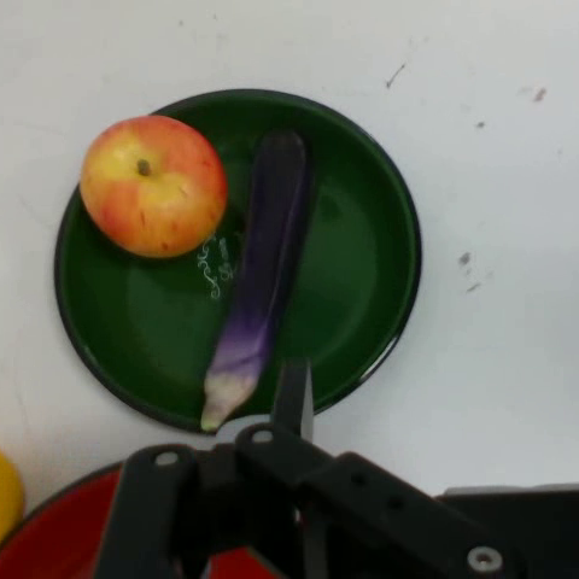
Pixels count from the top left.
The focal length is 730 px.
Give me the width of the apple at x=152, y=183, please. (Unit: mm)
81mm
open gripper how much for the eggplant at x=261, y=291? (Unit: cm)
3.4cm
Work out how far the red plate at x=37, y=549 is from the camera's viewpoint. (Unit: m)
0.389m
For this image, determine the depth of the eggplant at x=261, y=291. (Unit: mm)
425mm
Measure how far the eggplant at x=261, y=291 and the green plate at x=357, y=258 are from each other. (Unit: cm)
6.9cm
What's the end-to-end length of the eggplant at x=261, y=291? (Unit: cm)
18.1cm
